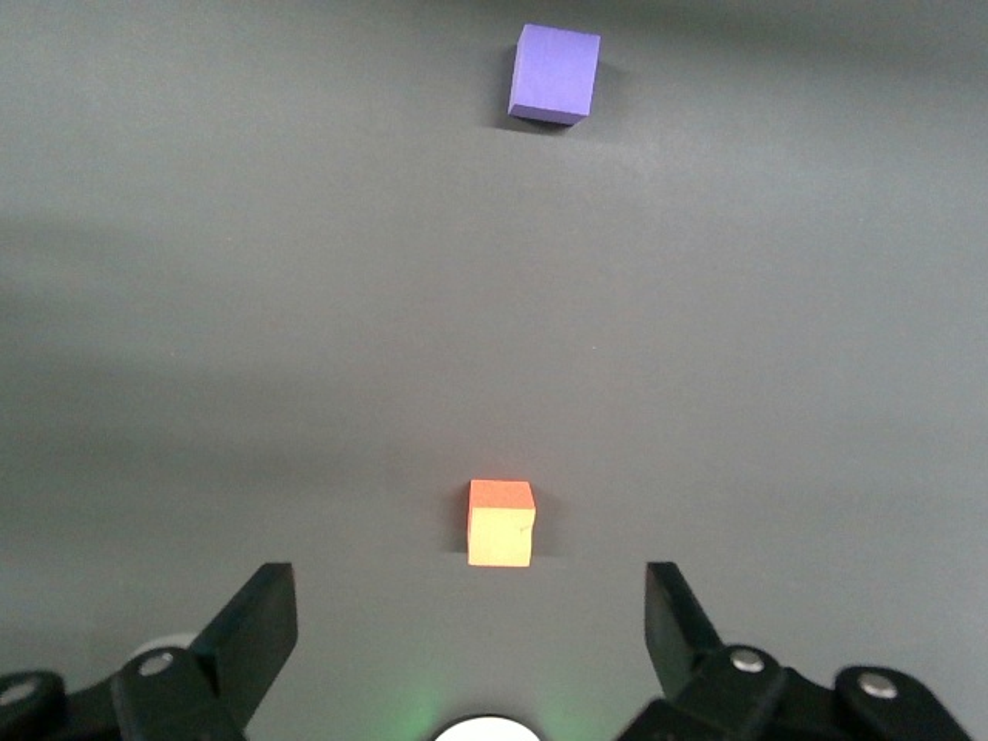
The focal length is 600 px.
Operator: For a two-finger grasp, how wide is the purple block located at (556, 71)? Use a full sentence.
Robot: The purple block located at (556, 71) is approximately 2.6 in in width.
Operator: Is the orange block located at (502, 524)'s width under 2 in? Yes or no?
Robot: no
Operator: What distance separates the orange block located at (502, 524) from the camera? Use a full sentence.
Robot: The photo places the orange block located at (502, 524) at a depth of 22.4 in.
